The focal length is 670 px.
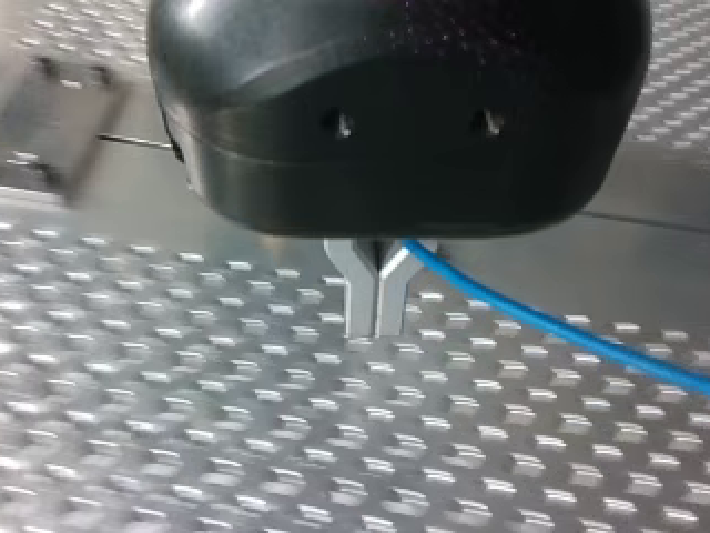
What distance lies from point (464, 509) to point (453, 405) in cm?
3.9

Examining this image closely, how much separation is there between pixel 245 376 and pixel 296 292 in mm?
45

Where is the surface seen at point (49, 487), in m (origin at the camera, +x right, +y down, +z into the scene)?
(-0.096, 0.069, 0.207)

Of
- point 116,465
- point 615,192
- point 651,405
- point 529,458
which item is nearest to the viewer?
point 116,465

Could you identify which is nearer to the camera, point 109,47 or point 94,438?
point 94,438

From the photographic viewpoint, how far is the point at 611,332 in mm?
280

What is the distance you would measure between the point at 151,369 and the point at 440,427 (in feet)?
0.35

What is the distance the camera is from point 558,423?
0.811 ft

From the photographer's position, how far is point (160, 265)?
0.27 meters

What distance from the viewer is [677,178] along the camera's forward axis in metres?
0.36

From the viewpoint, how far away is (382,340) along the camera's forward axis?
0.860ft

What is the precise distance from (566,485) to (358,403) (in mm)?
76

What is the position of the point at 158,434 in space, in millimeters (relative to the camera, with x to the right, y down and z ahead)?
(-66, 57, 224)

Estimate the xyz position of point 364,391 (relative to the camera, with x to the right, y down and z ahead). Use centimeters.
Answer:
(0.4, 4.6, 24.5)

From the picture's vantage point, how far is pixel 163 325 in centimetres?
25.4

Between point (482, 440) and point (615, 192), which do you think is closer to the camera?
point (482, 440)

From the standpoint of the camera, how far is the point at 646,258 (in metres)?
0.31

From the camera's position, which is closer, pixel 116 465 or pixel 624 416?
pixel 116 465

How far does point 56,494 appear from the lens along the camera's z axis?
206mm

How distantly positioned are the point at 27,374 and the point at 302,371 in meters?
0.10

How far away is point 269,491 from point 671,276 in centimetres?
20.3

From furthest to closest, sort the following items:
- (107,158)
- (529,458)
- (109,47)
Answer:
(109,47) → (107,158) → (529,458)

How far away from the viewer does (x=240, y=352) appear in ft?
0.82
